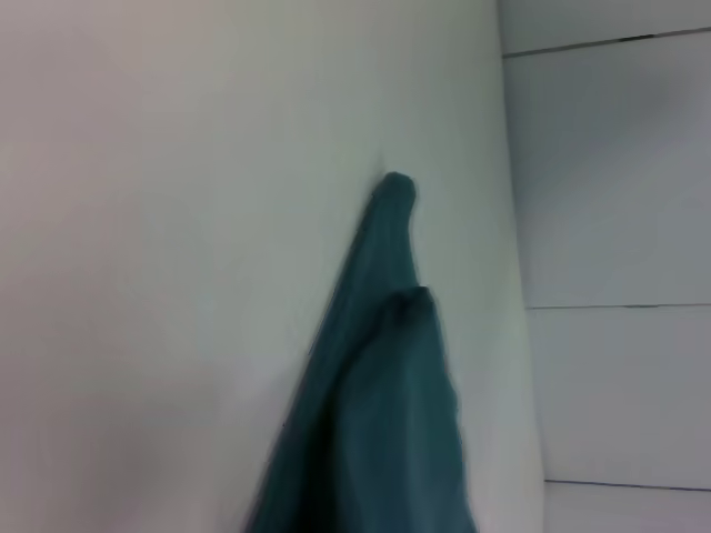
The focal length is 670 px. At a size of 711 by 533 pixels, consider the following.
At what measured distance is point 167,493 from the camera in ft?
0.527

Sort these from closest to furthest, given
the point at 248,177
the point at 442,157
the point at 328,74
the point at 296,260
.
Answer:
1. the point at 248,177
2. the point at 296,260
3. the point at 328,74
4. the point at 442,157

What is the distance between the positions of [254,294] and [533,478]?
967 mm

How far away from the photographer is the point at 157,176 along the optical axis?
0.163 metres

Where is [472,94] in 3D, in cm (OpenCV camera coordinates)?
(12.1, -17.2, 66.2)

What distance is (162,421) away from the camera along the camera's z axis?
161 millimetres

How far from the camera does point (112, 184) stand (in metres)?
0.148

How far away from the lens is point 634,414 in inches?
44.23

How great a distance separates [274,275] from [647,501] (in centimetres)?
115.9

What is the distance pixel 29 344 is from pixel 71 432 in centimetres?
2.0

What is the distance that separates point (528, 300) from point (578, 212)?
16.6 centimetres

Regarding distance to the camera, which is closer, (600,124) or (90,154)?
(90,154)

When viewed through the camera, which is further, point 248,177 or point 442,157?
point 442,157

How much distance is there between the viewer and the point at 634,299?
1.012 metres

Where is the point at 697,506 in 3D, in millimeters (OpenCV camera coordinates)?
(584, 395, 1141)

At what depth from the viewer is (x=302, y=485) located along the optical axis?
0.230m

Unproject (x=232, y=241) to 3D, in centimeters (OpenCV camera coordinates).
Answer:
(-3.4, -0.9, 19.7)

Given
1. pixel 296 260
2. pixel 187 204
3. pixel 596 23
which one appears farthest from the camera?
pixel 596 23

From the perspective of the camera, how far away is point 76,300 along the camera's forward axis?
135 mm

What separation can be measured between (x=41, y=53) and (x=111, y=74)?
0.068ft

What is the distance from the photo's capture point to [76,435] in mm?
133

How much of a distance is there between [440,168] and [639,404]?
78.7 centimetres

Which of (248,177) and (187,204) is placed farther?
(248,177)
